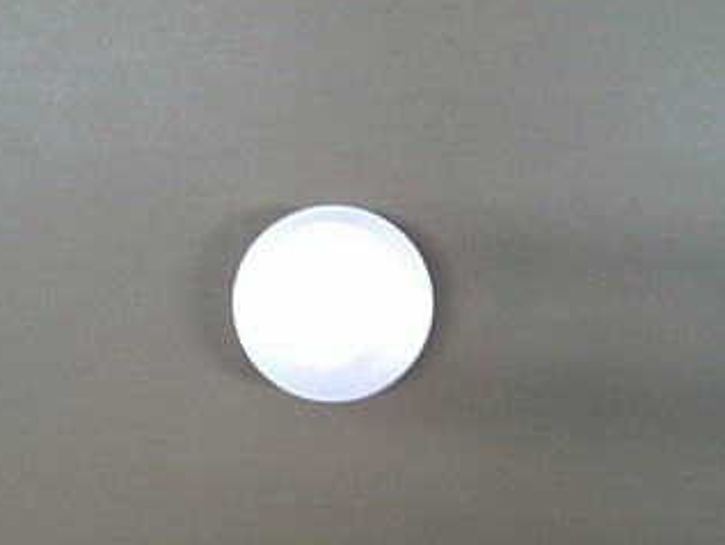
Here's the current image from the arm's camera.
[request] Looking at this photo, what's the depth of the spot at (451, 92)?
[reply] 0.565 metres
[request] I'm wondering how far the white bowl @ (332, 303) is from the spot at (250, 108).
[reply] 0.134 metres
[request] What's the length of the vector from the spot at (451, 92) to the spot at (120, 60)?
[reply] 0.209 metres
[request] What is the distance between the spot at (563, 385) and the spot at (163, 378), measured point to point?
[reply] 0.262 metres
